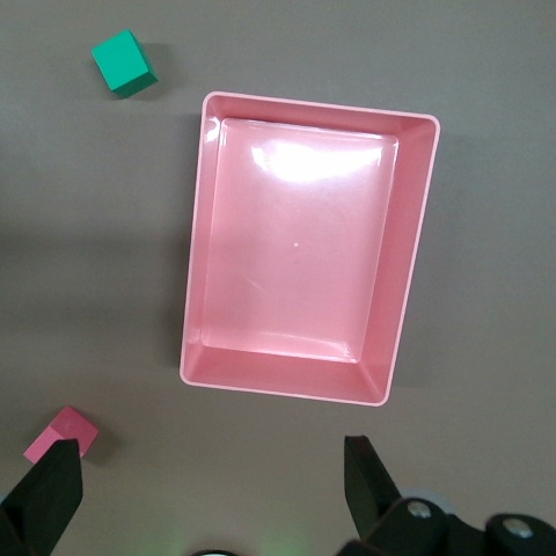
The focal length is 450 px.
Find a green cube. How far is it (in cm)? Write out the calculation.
Pixel: (119, 57)
Edges: (104, 75), (144, 54)
Span in the image = sqrt((144 - 104)**2 + (75 - 54)**2) = 45 px
Real span ~ 5.1 cm
Depth = focal length * real span / span in the image = 450 * 5.1 / 45 = 51.0 cm
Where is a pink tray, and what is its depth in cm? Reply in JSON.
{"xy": [313, 190], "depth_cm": 56.2}
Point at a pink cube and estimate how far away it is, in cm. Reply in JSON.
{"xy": [68, 425], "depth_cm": 61.8}
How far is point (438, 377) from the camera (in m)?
0.610
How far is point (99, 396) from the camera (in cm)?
63.9
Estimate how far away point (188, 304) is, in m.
0.505
